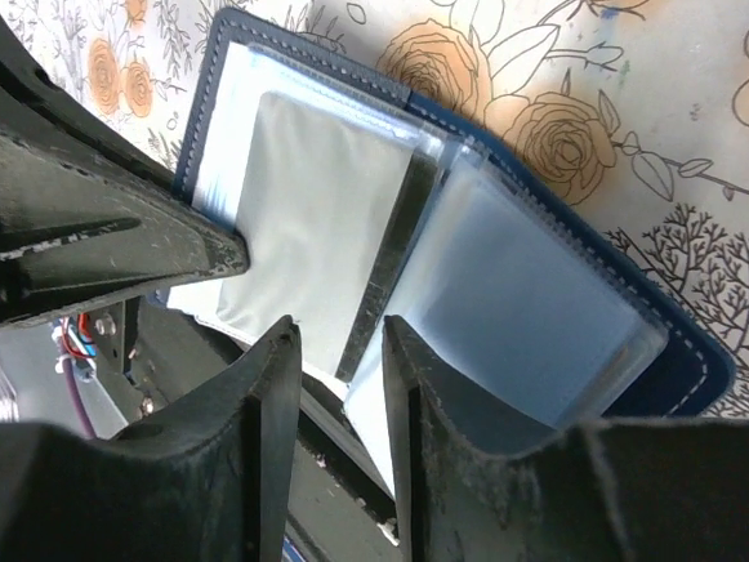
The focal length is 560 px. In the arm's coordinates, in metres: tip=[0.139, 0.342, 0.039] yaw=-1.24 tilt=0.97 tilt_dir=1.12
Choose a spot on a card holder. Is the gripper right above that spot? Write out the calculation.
Card holder: pixel (682, 382)
Going straight down, the gripper lands at: (376, 315)
Error right in the picture: about 0.074 m
Error up in the picture: about 0.001 m
Picture right, in the arm's axes = (cos(yaw), sin(yaw)) = (cos(-1.24), sin(-1.24)) = (0.325, -0.946)
Picture up, in the arm's axes = (-sin(yaw), cos(yaw)) = (0.946, 0.325)
Move = error right * picture right + error up * picture up = 0.074 * (0.325, -0.946) + 0.001 * (0.946, 0.325) = (0.025, -0.070) m
New position = tip + move = (0.139, 0.342) + (0.025, -0.070) = (0.164, 0.272) m
Length of the move = sqrt(0.025^2 + (-0.070)^2) = 0.074 m
Lined up (within 0.02 m)? 0.074 >= 0.02, so no
